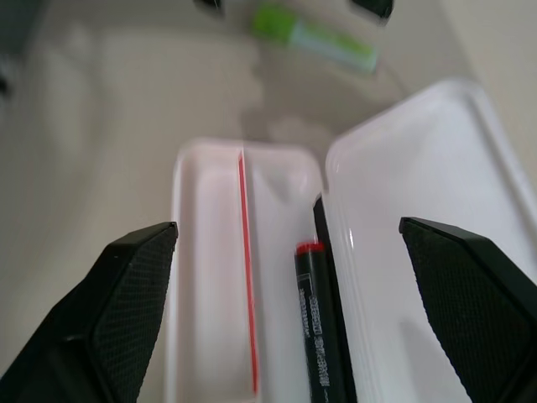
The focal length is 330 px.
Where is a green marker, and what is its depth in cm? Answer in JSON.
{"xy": [277, 24], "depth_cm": 27.4}
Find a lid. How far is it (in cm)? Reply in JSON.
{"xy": [435, 159], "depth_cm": 15.8}
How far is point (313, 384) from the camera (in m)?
0.161
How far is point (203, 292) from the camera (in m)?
0.190
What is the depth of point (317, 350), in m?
0.165
